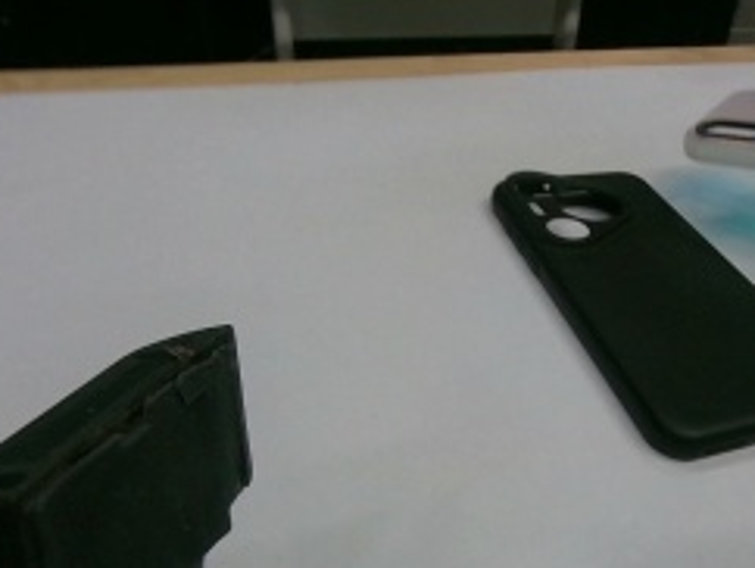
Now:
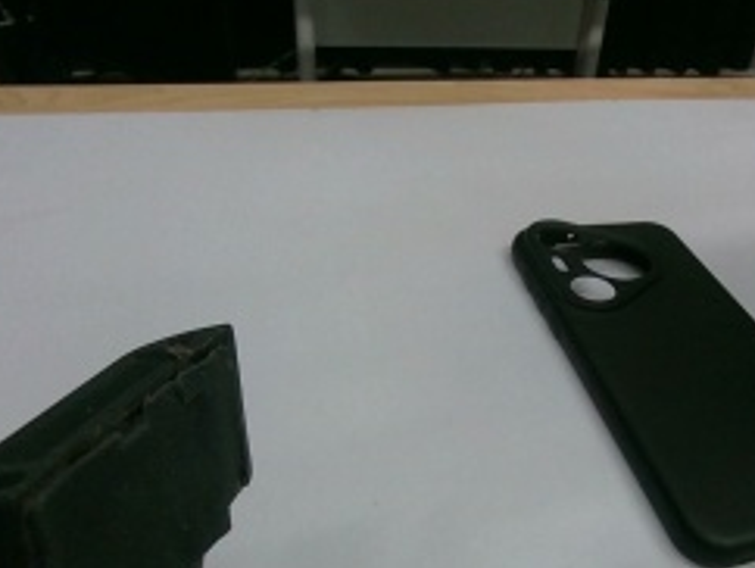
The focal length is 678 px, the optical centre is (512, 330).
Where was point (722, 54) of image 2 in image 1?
[699, 30]
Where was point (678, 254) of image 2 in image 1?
[648, 198]
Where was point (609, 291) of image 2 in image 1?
[583, 230]
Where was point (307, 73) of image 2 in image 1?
[286, 60]
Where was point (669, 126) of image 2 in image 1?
[640, 89]
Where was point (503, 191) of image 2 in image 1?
[482, 151]
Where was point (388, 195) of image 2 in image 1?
[373, 156]
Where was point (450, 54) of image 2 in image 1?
[428, 43]
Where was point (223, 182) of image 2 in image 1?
[214, 149]
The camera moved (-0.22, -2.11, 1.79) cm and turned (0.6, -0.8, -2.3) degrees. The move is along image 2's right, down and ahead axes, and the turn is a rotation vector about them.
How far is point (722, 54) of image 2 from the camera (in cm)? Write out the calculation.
Match in image 1: (699, 30)
Lens distortion: small
Corrected for the turn = (699, 30) rotated by (-0.6, 0.8, 2.3) degrees = (720, 45)
Parallax in y = 45 - 54 = -9 px, too small to triangulate
Estimated depth ≈ 256.0 cm
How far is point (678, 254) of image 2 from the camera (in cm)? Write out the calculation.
Match in image 1: (648, 198)
Lens distortion: small
Corrected for the turn = (648, 198) rotated by (-0.6, 0.8, 2.3) degrees = (663, 211)
Parallax in y = 211 - 254 = -43 px
Pixels from centre = 211 - 330 = -119 px
Depth = (focal length × move down - pixels from centre × move ahead) / parallax = (678 × (-2.11) - (-119) × 1.79) / (-43) = (-1430.58 - (-213.01)) / (-43) = -1217.57 / (-43) = 28.3 cm
